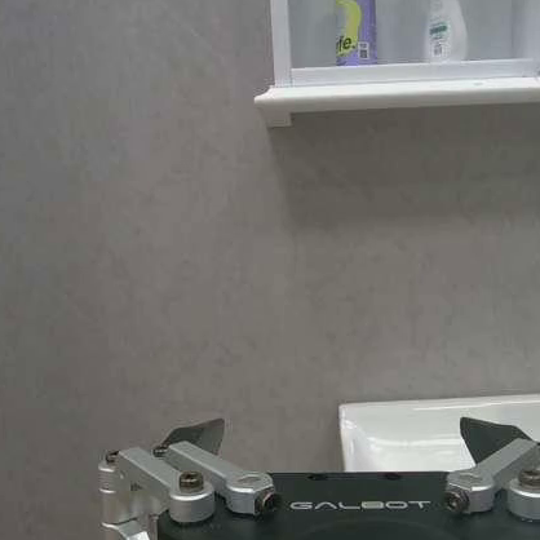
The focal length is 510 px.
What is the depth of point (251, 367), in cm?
69.2
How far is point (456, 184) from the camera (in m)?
0.642
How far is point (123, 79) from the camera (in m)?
0.616
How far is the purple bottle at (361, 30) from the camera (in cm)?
55.2
